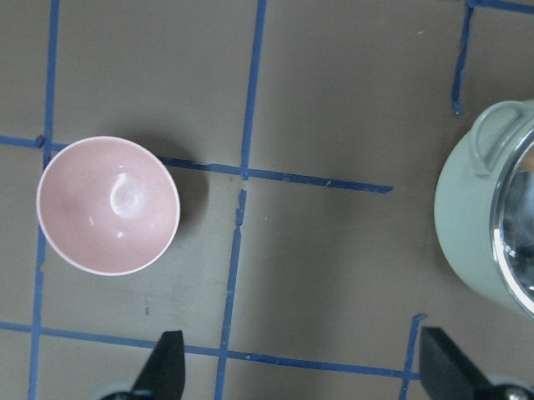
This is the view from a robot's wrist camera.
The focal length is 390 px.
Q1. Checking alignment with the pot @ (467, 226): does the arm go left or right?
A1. right

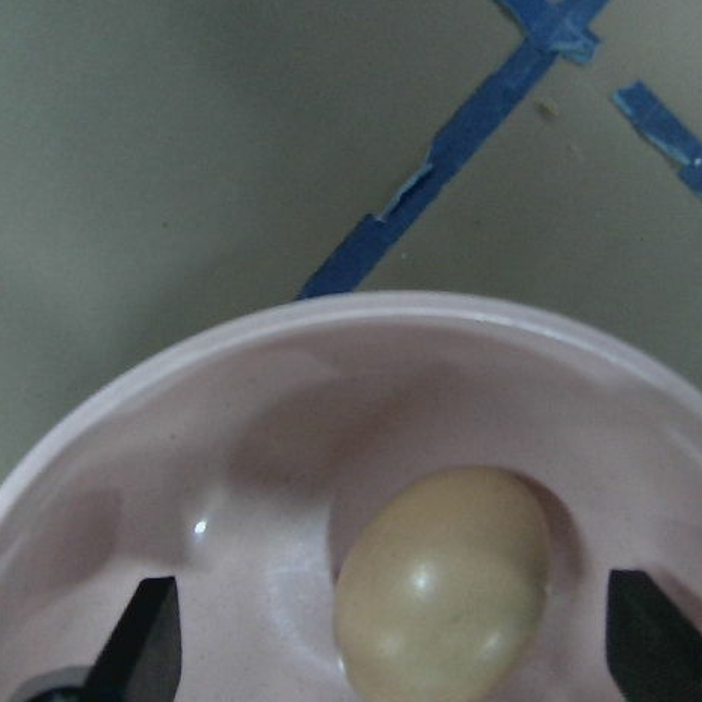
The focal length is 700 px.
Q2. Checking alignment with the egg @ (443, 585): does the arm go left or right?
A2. right

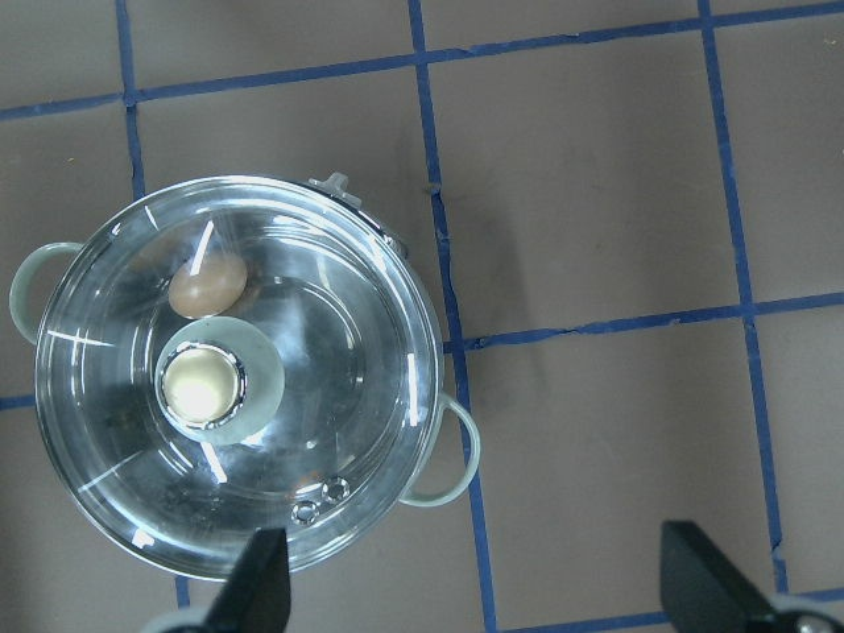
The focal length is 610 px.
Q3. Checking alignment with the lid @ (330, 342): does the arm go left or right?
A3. left

